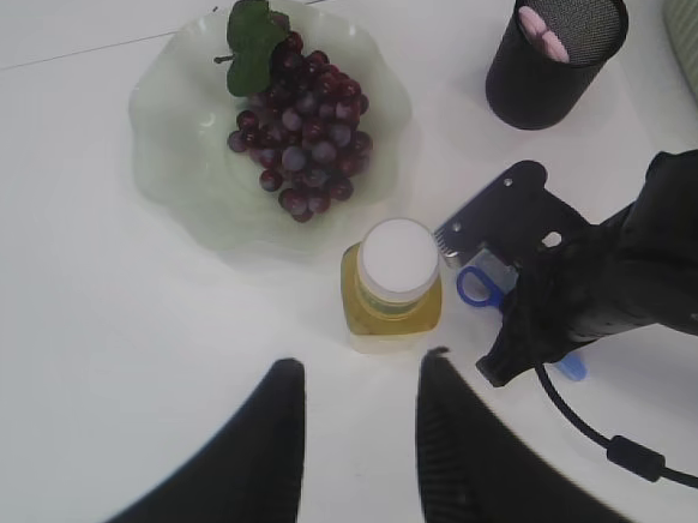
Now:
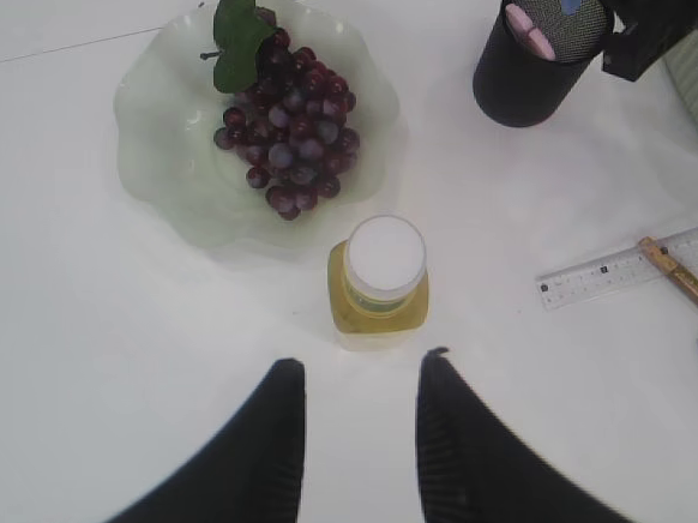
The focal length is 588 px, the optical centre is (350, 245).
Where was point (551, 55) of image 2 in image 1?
[564, 58]
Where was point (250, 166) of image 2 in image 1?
[263, 169]
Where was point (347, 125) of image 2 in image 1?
[360, 128]
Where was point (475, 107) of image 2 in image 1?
[488, 110]
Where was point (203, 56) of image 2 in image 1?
[217, 60]
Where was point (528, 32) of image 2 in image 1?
[541, 35]
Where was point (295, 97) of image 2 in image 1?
[308, 101]
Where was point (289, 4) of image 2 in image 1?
[303, 8]
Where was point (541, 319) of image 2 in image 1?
hidden
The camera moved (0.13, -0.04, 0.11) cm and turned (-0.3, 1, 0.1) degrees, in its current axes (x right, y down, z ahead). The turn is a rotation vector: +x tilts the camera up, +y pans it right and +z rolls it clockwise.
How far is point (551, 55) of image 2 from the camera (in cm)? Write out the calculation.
Same point in image 1: (564, 58)
Lens distortion: small
Without the rotation = (564, 58) rotated by (0.3, -1, -0.1) degrees = (552, 55)
Parallax in x = 552 - 551 = 1 px, too small to triangulate
Depth: about 42.7 cm
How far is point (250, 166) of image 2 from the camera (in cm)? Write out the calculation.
Same point in image 1: (263, 169)
Lens distortion: small
Without the rotation = (263, 169) rotated by (0.3, -1, -0.1) degrees = (252, 166)
Parallax in x = 252 - 250 = 2 px, too small to triangulate
Depth: about 49.7 cm
